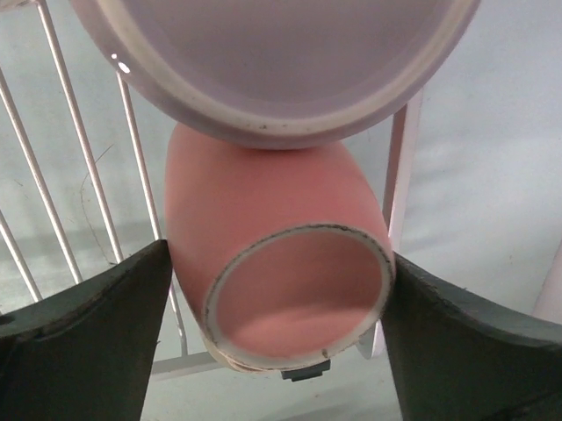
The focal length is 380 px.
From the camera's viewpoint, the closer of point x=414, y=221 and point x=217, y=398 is point x=414, y=221.
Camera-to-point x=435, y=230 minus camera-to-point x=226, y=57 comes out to 224 mm.
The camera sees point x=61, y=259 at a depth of 243 mm.
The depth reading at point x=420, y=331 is 99 mm.
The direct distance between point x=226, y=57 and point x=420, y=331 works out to 84 mm.
